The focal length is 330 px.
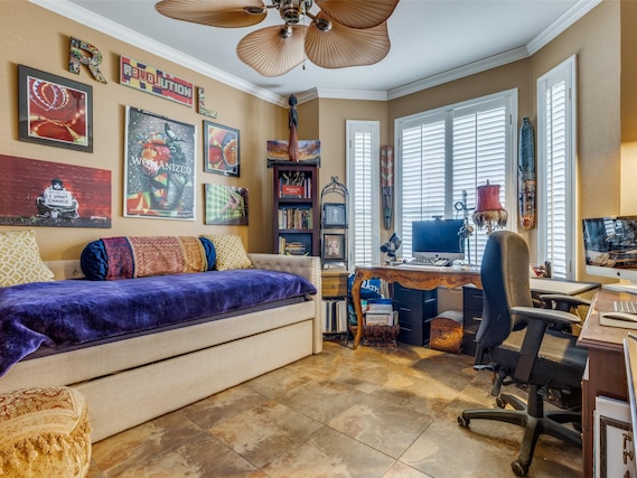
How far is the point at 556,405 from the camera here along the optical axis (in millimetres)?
1994

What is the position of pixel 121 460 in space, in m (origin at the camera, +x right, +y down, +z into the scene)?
(-0.92, 1.04, 1.61)

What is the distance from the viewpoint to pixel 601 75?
230cm

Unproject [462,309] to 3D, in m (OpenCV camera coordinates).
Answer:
(1.44, 0.70, 3.27)

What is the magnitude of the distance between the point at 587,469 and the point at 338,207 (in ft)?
10.2

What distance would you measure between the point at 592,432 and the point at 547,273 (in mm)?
1811

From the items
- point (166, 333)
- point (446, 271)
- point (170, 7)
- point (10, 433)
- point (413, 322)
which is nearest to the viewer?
point (10, 433)

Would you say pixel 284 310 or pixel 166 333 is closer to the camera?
pixel 166 333

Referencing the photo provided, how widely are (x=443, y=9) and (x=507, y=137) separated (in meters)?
1.32

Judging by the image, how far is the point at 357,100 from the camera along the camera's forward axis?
13.5 ft

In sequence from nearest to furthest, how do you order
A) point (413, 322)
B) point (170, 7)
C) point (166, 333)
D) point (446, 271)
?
point (170, 7)
point (166, 333)
point (446, 271)
point (413, 322)

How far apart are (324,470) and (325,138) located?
3456 millimetres

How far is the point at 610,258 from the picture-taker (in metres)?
1.97

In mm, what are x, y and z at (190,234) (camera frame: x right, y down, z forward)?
(-1289, -45, 3453)

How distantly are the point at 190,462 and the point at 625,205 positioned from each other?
2974 mm

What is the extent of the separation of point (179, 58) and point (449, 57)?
265cm

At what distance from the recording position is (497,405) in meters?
1.97

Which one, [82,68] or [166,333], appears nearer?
[166,333]

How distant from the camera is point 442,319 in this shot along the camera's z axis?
119 inches

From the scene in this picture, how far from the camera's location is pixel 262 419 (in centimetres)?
194

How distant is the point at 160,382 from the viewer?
78.2 inches

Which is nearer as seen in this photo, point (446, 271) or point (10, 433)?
point (10, 433)

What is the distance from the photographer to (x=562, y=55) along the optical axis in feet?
8.72
